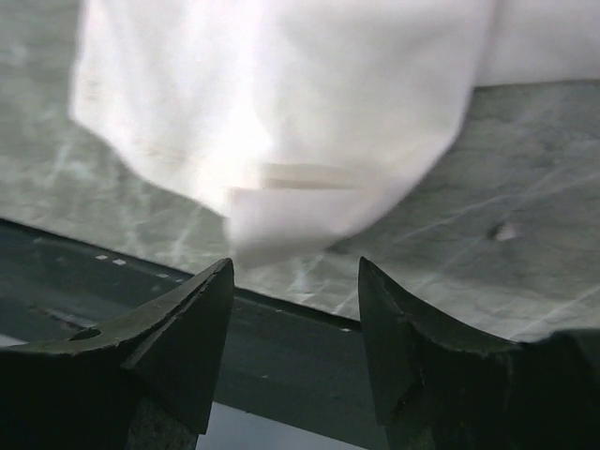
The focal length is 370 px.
The distance from the fingertips to the cloth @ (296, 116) is six centimetres.
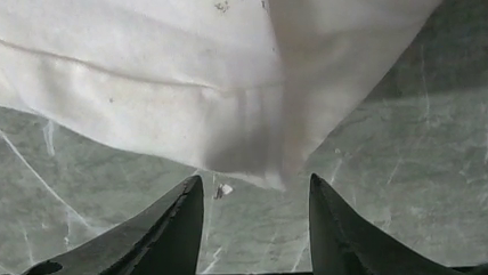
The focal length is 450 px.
The distance from the fingertips to the cloth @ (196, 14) is six centimetres.
